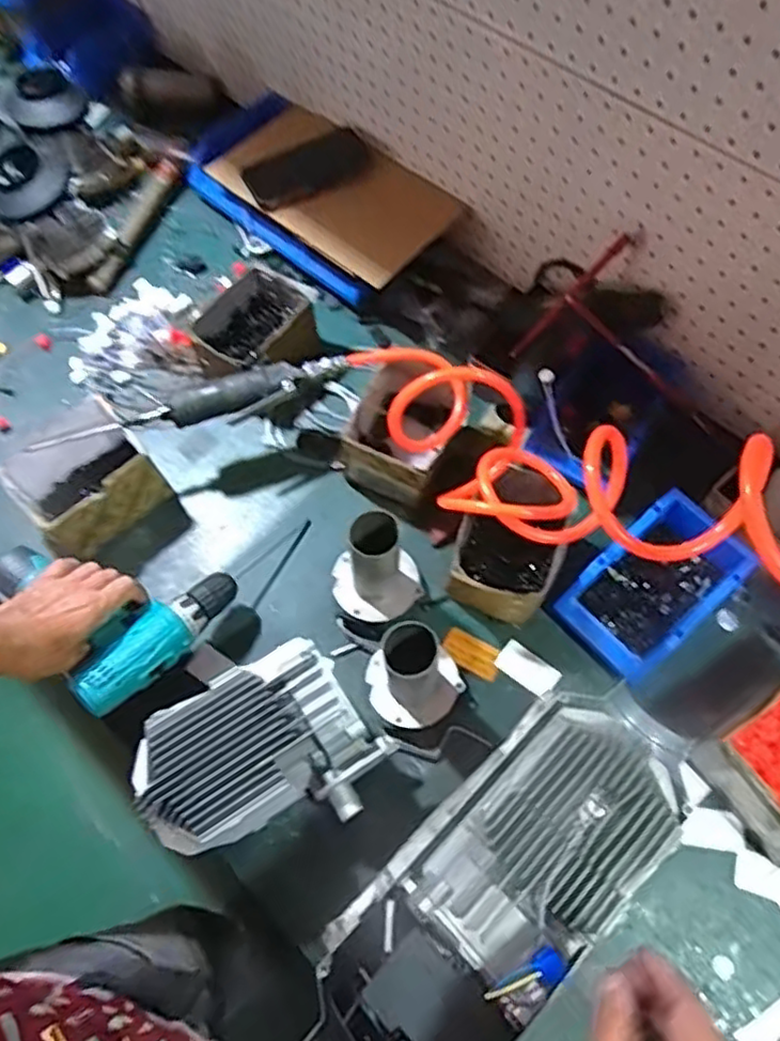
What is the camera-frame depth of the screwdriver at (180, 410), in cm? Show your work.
Edge pixels: (25, 451), (350, 366)
Actual size parallel to the image plane: about 38.0 cm
Size in pixels = sqrt((350 - 25)^2 + (451 - 366)^2) = 336 px
Focal length: about 690 px
Depth = focal length * actual size / size in pixels = 690 * 38.0 / 336 = 78.0 cm
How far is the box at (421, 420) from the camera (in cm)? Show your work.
Edge pixels: (360, 398), (472, 478)
Actual size parallel to the image plane: about 16.0 cm
Size in pixels = sqrt((472 - 360)^2 + (478 - 398)^2) = 138 px
Depth = focal length * actual size / size in pixels = 690 * 16.0 / 138 = 80.0 cm
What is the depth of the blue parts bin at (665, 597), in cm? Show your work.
Edge pixels: (583, 645), (713, 521)
Actual size parallel to the image plane: about 19.3 cm
Size in pixels = sqrt((713 - 583)^2 + (645 - 521)^2) = 180 px
Depth = focal length * actual size / size in pixels = 690 * 19.3 / 180 = 74.0 cm
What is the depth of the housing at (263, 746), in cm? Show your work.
Edge pixels: (149, 829), (354, 706)
Actual size parallel to the image plane: about 22.7 cm
Size in pixels = sqrt((354 - 149)^2 + (829 - 706)^2) = 239 px
Depth = focal length * actual size / size in pixels = 690 * 22.7 / 239 = 65.5 cm
